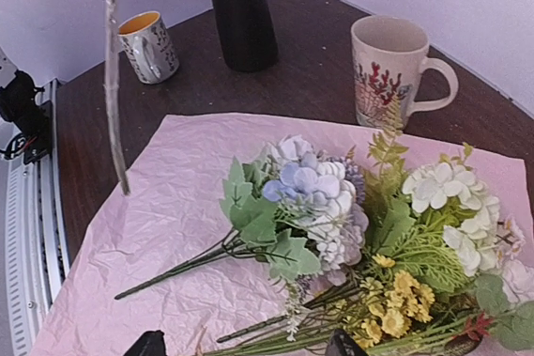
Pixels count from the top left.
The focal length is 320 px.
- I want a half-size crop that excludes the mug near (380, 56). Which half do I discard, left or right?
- right
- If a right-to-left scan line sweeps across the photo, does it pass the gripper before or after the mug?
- after
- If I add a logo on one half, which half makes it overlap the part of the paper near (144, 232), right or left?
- left
